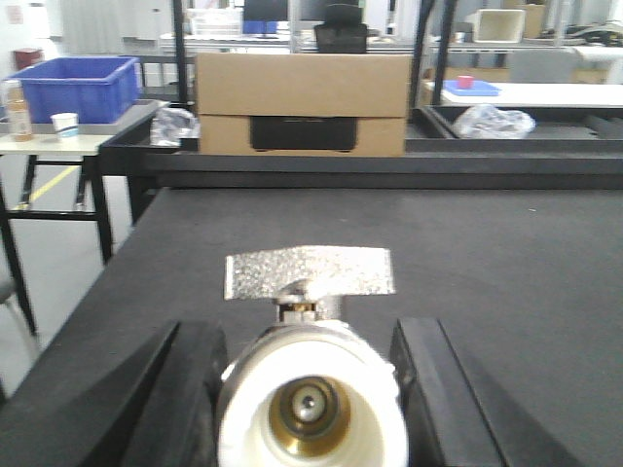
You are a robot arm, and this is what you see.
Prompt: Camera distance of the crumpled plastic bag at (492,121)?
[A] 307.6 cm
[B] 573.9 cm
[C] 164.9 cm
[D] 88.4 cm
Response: C

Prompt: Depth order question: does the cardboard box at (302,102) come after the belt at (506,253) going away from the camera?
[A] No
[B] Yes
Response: B

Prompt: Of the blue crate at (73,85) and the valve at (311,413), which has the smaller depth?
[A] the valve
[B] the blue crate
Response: A

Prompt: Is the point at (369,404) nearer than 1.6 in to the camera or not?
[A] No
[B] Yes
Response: A

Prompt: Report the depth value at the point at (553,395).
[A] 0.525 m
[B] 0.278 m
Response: A

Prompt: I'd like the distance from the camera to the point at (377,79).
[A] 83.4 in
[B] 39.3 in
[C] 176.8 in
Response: B

